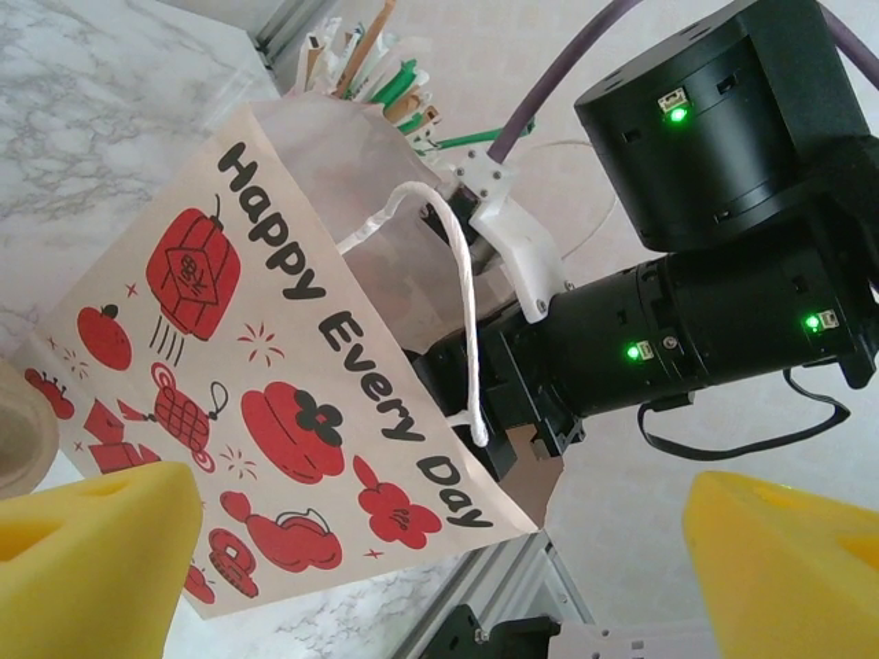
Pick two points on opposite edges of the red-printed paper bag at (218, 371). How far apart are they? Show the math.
Real span: about 19.9 cm
Edges: (125, 233), (359, 578)
Span in pixels = sqrt((359 - 125)^2 + (578 - 233)^2) = 417 px
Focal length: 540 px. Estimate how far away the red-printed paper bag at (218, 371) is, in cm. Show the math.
Distance from the camera = focal length * real span / span in pixels = 540 * 19.9 / 417 = 25.8 cm
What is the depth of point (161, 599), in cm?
8.4
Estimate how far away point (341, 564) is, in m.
0.271
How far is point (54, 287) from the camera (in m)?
0.376
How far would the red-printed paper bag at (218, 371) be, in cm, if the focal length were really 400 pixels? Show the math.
Distance from the camera = focal length * real span / span in pixels = 400 * 19.9 / 417 = 19.1 cm
